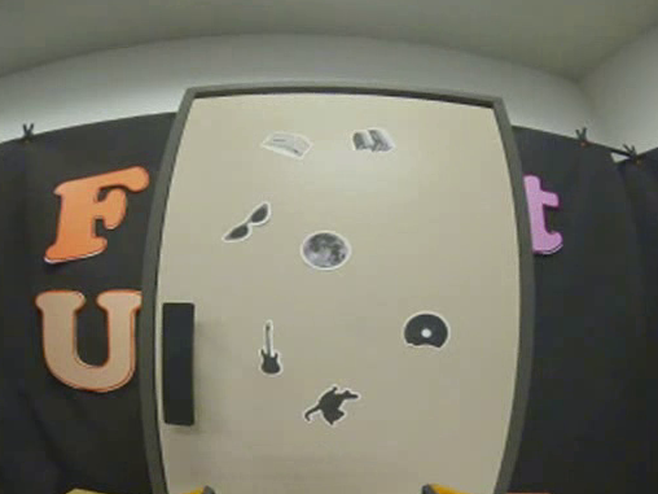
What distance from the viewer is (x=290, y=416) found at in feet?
0.985

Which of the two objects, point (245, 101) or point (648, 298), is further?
point (648, 298)

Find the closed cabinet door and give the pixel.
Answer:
[336, 340]

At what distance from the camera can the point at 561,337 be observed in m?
0.844

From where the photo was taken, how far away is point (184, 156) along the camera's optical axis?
0.374m

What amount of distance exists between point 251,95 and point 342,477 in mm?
413

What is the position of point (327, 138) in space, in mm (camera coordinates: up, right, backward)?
(115, -1, -370)

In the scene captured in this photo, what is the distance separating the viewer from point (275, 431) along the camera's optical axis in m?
0.298

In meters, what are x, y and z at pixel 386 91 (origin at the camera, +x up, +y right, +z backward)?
(0.185, 0.058, -0.399)

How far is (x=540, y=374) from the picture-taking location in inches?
32.18

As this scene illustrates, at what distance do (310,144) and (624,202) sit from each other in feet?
3.470

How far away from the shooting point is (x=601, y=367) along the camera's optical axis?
81.7 centimetres

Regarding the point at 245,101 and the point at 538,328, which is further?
the point at 538,328

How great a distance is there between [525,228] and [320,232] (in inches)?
7.19

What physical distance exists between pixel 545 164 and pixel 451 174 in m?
0.832

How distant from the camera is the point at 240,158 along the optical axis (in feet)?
1.208

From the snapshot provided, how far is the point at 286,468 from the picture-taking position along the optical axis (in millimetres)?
290
